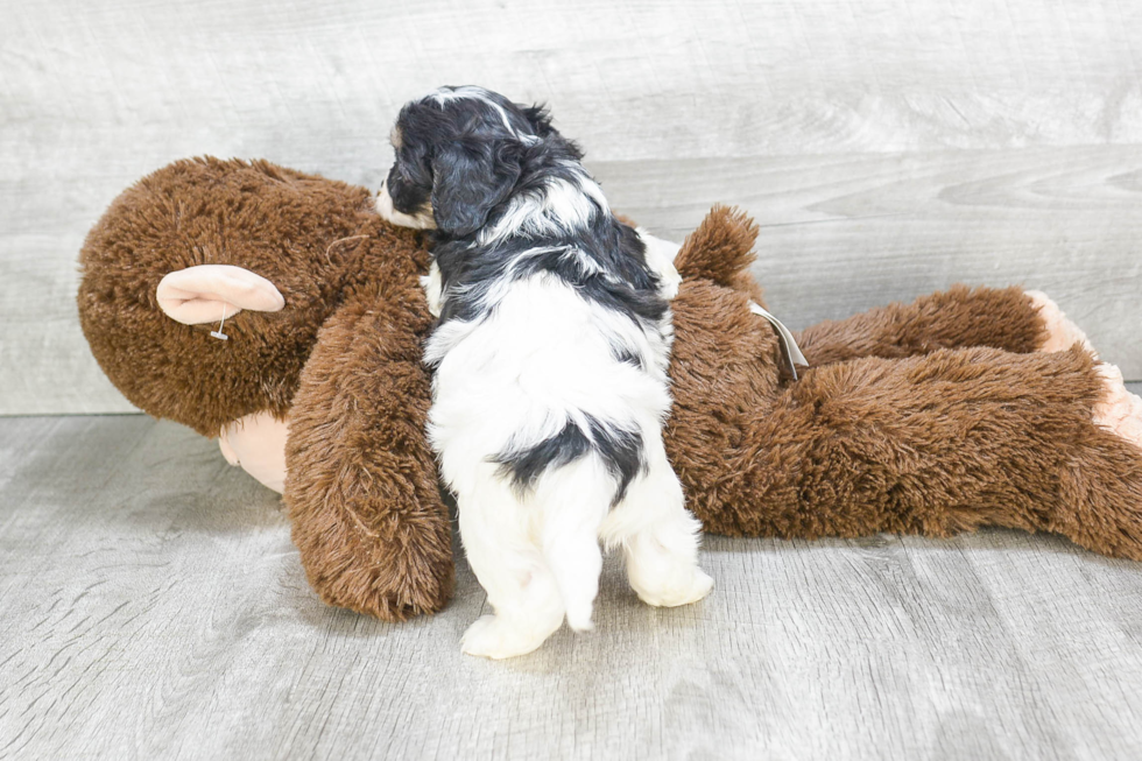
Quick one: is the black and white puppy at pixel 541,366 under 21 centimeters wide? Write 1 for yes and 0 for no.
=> 1
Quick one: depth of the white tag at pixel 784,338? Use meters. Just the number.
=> 0.635
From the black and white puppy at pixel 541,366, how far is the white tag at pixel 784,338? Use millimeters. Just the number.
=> 174
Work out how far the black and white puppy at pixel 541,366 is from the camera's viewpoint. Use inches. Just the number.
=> 20.2
